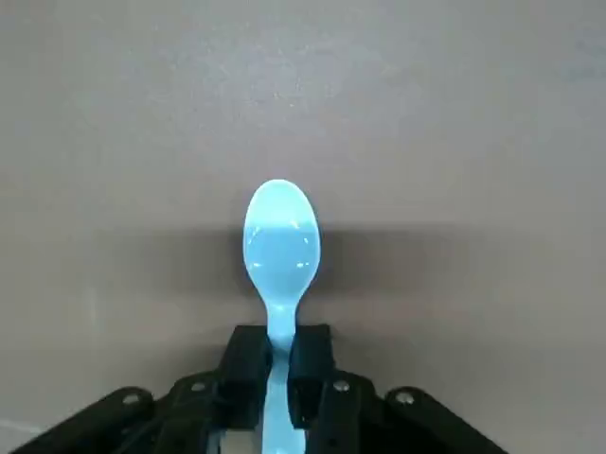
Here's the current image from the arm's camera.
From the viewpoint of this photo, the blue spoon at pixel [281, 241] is 14.4 centimeters away.
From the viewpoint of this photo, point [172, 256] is 15.8 centimeters away.
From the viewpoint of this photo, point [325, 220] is 15.3 centimeters away.
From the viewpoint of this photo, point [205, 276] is 15.9 centimeters away.
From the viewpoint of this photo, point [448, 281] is 15.9 centimeters away.
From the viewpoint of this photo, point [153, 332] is 16.4 centimeters away.
